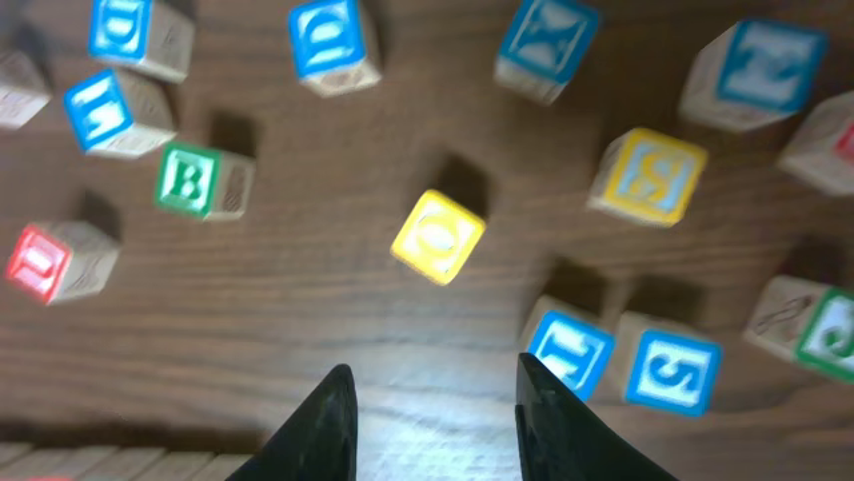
**To crop the yellow-faced cube at <441, 234> out of this picture while leaving the pale wooden cube at <24, 94> in, which edge, left or right, should the crop come from?**
right

**To centre the pale wooden cube at <24, 94> by trimming the frame, which side should I trim, right or left?**
right

**Viewing this photo on a small screen that starts at the top and scrolls down, which of the pale wooden cube at <24, 94> or the yellow-faced cube at <441, 234> comes into view first?**
the pale wooden cube

